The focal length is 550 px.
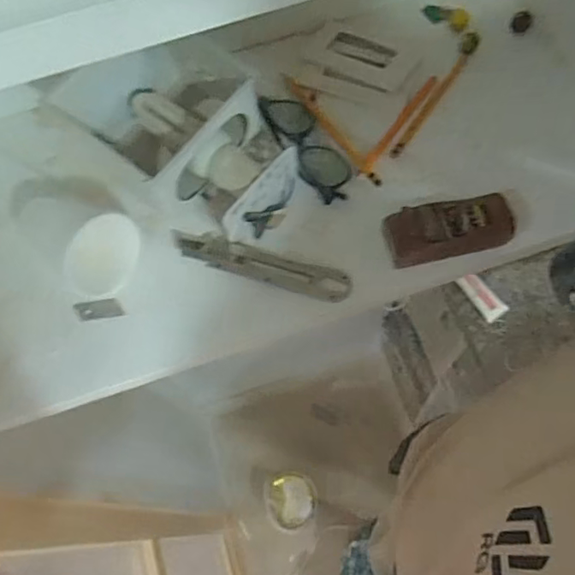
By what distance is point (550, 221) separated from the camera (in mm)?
495

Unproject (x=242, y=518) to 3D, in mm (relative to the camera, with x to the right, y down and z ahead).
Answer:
(-155, 796, 1893)

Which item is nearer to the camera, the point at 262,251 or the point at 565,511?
the point at 565,511

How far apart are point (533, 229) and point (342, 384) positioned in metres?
1.639

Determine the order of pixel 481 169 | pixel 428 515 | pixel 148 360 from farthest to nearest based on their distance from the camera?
1. pixel 481 169
2. pixel 148 360
3. pixel 428 515

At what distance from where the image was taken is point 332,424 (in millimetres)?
2028

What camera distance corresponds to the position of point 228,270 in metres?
0.498

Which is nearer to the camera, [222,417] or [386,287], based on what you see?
[386,287]

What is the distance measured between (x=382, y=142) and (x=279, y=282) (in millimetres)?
184

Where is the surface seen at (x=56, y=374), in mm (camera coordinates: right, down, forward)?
(-201, 76, 477)

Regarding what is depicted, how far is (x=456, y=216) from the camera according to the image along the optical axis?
485 millimetres

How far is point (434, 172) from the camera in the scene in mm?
535

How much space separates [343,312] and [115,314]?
0.682 feet

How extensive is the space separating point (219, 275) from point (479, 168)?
0.897ft

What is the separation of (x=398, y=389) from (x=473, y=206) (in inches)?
62.90

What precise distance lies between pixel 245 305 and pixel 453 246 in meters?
0.192

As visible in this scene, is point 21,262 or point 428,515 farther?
point 21,262

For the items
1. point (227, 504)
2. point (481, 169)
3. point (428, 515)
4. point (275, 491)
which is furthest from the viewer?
point (227, 504)

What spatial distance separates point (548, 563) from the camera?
0.811 ft

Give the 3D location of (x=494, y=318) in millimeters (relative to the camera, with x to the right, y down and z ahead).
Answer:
(429, 65, 1134)

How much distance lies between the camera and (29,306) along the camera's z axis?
0.500 meters

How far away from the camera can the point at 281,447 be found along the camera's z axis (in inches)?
79.96

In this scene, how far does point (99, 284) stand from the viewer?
50.1 centimetres
